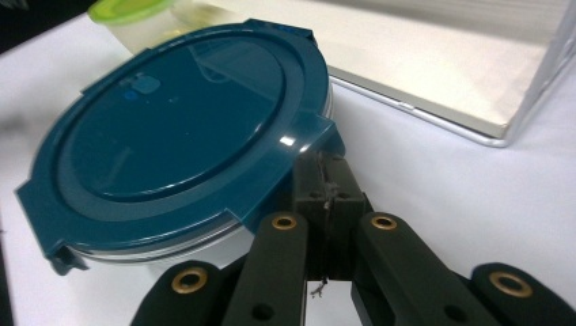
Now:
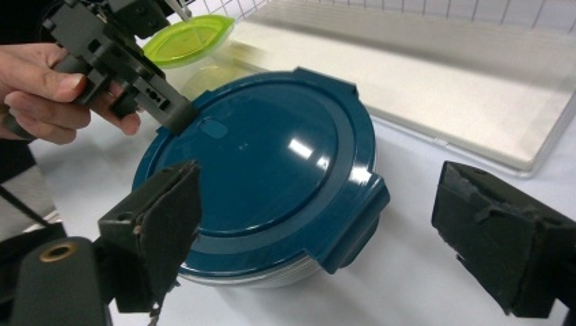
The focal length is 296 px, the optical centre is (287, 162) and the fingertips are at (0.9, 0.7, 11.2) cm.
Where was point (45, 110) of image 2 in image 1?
out of view
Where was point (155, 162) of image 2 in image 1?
[74, 121]
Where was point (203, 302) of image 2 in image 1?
[137, 287]
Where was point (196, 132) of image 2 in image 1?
[125, 88]
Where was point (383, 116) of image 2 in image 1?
[349, 79]
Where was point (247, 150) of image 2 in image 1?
[178, 103]
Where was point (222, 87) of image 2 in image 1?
[164, 43]
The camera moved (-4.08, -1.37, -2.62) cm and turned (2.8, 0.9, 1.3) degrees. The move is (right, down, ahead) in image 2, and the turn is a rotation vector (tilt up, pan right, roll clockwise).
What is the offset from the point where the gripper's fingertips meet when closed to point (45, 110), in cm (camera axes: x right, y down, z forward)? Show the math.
In image 1: out of view, so can't triangulate
Depth ≈ 21.9 cm
Right of the camera ≈ -18.1 cm
Down from the camera ≈ -3.9 cm
From the fingertips = (right, down, depth) - fingertips = (-18.1, -3.9, 21.9) - (0.9, 0.7, 11.2) = (-19.0, -4.6, 10.7) cm
If I closed now, would that point be between the fingertips? no
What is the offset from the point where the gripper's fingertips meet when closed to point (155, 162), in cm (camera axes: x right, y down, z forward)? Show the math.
In image 1: (74, 121)
Lens distortion: small
Without the rotation = (74, 121) rotated by (-2.8, -0.9, -1.3) degrees = (67, 140)
Shift in x = 67 - 155 = -88 px
Pixels from centre = 67 - 287 = -220 px
Depth = (focal length × move right - pixels from centre × move ahead) / shift = (296 × (-4.08) - (-220) × (-2.62)) / (-88) = (-1207.68 - 576.4) / (-88) = -1784.08 / (-88) = 20.3 cm
Right of the camera = (x - centre x) × depth / focal length = (155 - 287) × 20.3 / 296 = -9.1 cm
Down from the camera = (y - centre y) × depth / focal length = (162 - 162) × 20.3 / 296 = 0.0 cm
From the fingertips = (right, down, depth) - fingertips = (-9.1, 0.0, 20.3) - (0.9, 0.7, 11.2) = (-10.0, -0.7, 9.1) cm
If I closed now, would that point be between the fingertips? no
